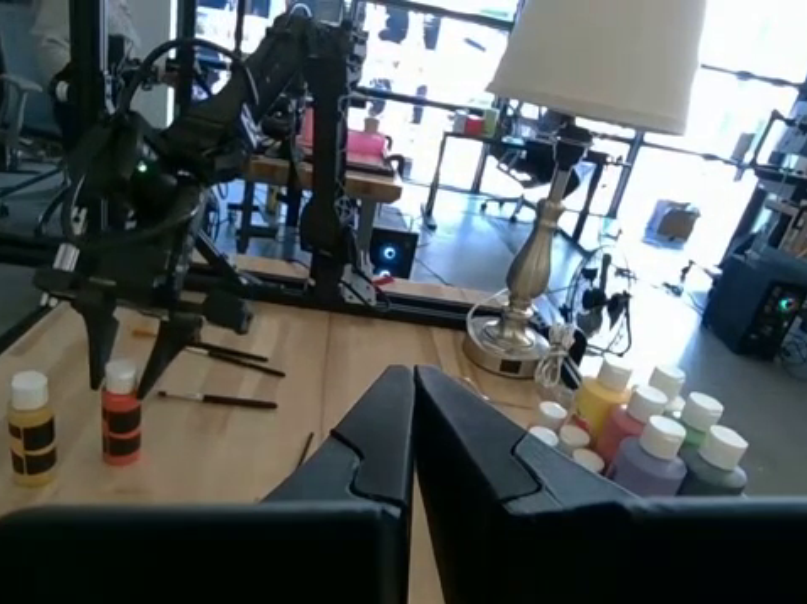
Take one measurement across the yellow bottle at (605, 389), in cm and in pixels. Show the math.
True span ≈ 7.1 cm
Edge pixels: (577, 424), (626, 366)
Span in the image = √((626 − 577)² + (424 − 366)²) = 76 px
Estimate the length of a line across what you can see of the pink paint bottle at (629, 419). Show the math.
True span ≈ 7.6 cm
Edge pixels: (598, 451), (660, 389)
Span in the image = √((660 − 598)² + (451 − 389)²) = 88 px
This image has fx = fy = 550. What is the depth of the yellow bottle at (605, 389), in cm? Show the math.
Distance = focal length × true span / span in the image = 550 × 7.1 / 76 = 51.4 cm
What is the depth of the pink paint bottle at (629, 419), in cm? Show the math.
Distance = focal length × true span / span in the image = 550 × 7.6 / 88 = 47.5 cm
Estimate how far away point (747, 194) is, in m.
4.059
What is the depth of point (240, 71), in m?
0.551
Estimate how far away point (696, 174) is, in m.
4.350
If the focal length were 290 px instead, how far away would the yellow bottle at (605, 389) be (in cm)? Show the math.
Distance = focal length × true span / span in the image = 290 × 7.1 / 76 = 27.1 cm
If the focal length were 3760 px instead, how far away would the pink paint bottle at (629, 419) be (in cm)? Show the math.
Distance = focal length × true span / span in the image = 3760 × 7.6 / 88 = 324.7 cm
